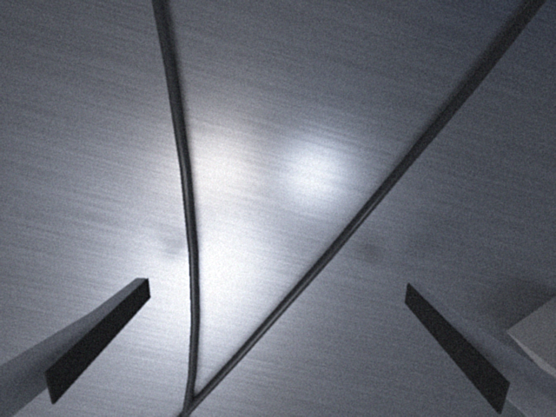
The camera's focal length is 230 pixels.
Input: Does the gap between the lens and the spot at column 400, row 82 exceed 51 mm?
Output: Yes.
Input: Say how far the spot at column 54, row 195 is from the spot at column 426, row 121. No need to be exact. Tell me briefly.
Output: Roughly 167 mm.
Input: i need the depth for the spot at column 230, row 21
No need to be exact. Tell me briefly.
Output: Depth: 90 mm.
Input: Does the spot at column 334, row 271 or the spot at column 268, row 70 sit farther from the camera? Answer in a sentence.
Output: It's the spot at column 334, row 271.
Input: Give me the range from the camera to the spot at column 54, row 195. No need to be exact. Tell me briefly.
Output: Roughly 105 mm.
